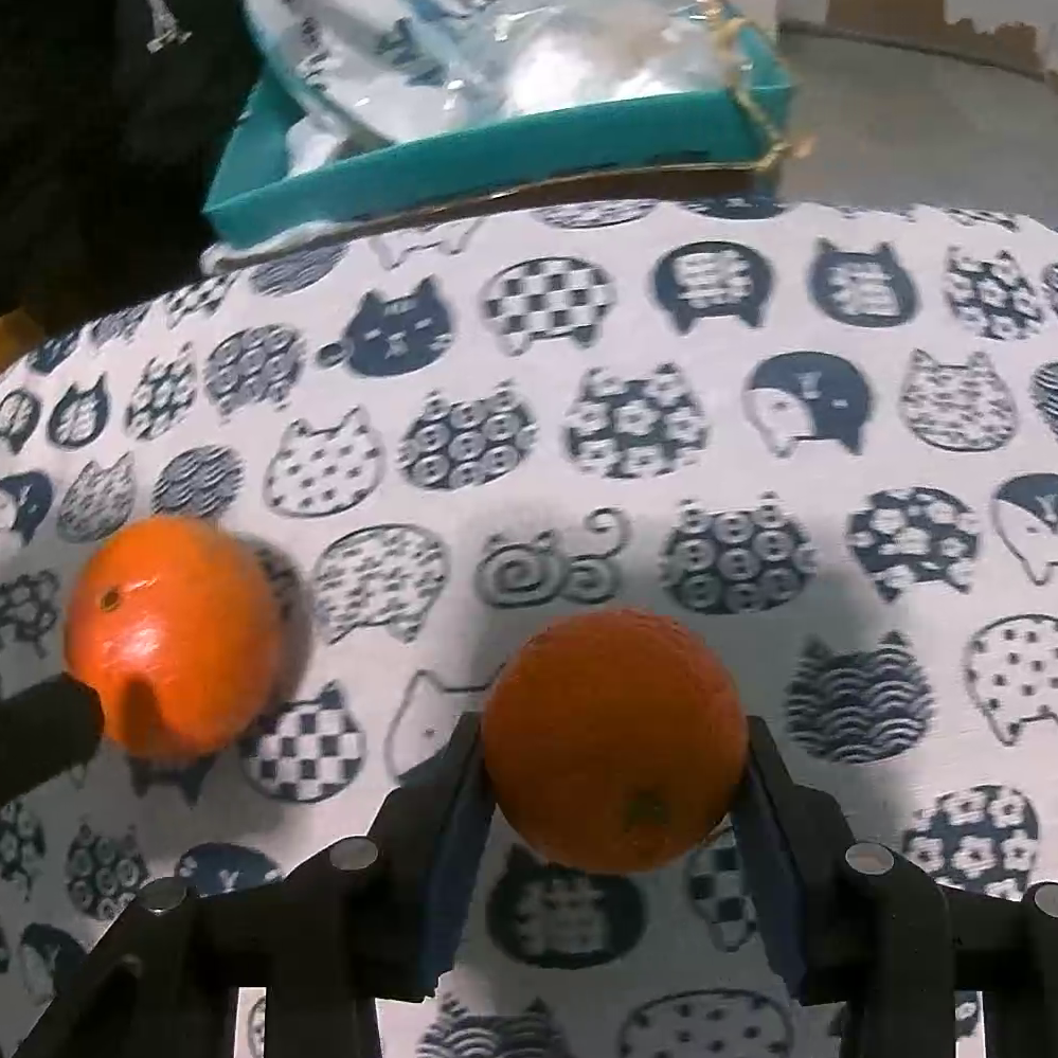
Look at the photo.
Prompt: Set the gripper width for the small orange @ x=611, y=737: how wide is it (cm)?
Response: 4.1 centimetres.

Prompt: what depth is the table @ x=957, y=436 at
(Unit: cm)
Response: 17.9 centimetres.

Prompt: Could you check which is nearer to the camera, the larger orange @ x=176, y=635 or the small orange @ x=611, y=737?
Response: The small orange.

